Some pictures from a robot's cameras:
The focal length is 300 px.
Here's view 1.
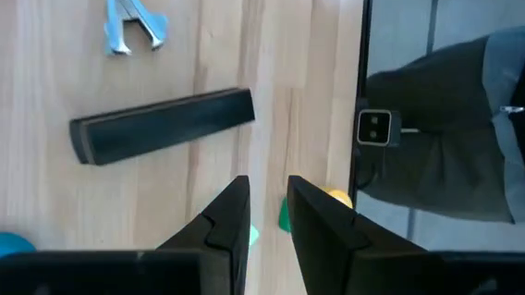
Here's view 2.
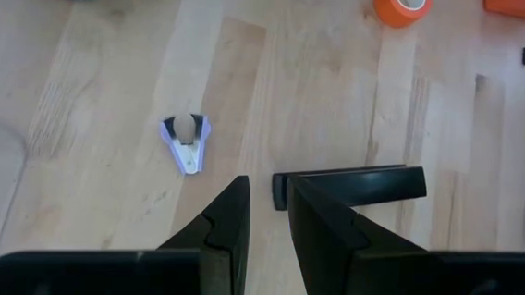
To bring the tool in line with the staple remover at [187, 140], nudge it left.
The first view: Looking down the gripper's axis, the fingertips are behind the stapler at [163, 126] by 4.4 inches.
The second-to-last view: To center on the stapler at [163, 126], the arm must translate left.
